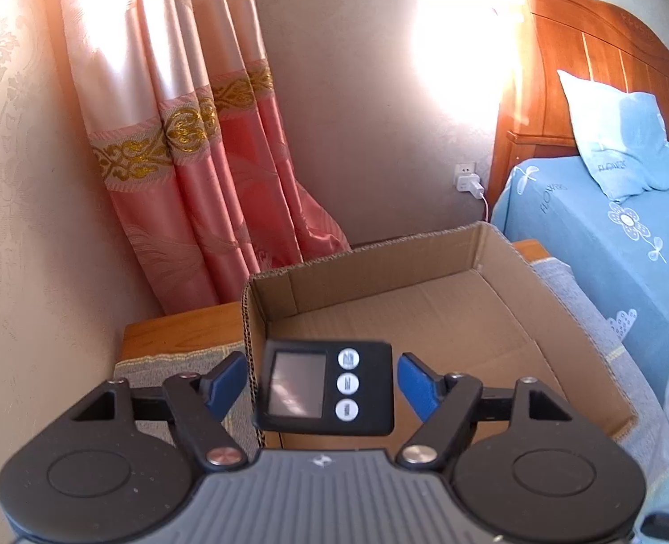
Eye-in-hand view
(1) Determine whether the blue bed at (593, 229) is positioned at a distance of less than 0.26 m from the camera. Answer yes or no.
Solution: No.
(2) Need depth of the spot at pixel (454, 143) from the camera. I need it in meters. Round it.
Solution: The spot at pixel (454, 143) sits about 1.00 m away.
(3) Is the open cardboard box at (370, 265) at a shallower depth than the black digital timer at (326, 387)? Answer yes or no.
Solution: No.
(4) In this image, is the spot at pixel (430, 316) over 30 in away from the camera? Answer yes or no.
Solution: No.
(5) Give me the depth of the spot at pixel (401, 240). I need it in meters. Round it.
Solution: 0.30 m or so.
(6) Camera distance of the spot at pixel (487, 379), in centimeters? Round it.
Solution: The spot at pixel (487, 379) sits about 25 cm away.
